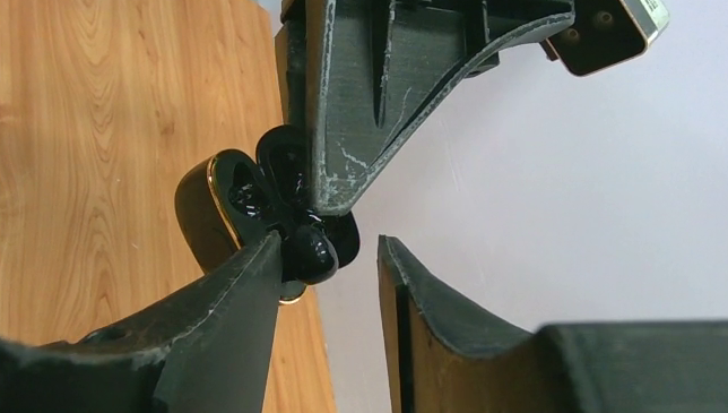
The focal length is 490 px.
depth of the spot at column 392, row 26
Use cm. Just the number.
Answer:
16.5
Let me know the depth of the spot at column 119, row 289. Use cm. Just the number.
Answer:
42.3
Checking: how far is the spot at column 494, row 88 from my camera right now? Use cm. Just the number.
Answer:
62.3
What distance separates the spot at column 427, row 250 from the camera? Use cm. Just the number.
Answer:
63.5
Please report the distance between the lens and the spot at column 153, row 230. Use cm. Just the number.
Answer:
47.3
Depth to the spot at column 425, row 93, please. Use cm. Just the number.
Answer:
17.0
